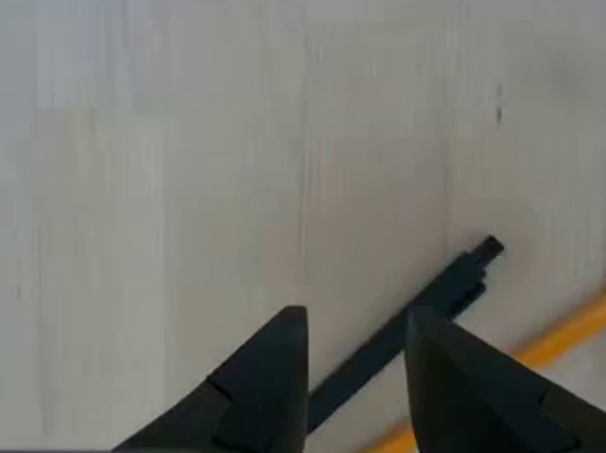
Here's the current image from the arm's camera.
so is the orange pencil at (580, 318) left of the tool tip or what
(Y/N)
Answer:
N
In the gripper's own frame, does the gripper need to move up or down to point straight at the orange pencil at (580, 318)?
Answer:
Move down.
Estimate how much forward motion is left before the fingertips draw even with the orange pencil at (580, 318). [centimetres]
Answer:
I'd say 6.7 cm.
